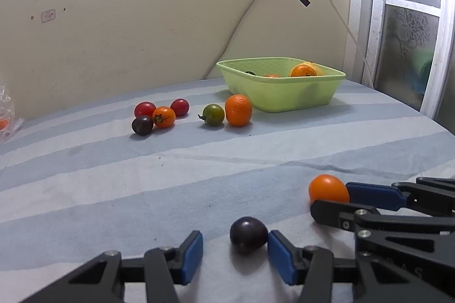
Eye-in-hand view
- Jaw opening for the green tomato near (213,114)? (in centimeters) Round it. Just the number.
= 3
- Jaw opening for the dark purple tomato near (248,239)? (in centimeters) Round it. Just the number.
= 2
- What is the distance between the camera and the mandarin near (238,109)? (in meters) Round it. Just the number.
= 0.27
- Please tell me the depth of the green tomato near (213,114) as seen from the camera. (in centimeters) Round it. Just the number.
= 28
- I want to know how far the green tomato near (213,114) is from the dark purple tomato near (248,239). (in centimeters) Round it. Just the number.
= 18
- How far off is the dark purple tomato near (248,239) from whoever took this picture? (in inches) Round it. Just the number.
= 6
